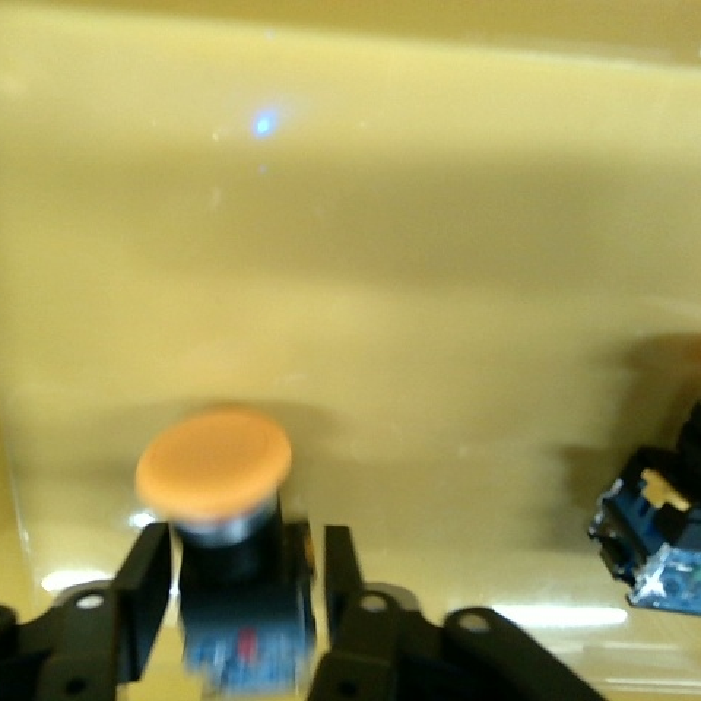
Q: Which way, and how far, should the hand shift sideways to be centered on the yellow tray near [301, 249]?
A: right 0.6in
Q: Which way, and how far, should the hand shift sideways to be centered on the yellow-capped button near [694, 506]?
A: right 4.6in
Q: The round orange-yellow capped button near [215, 481]: how do the jaws need to move on all three axes to get there?
A: left 0.2in; up 1.3in; back 1.2in
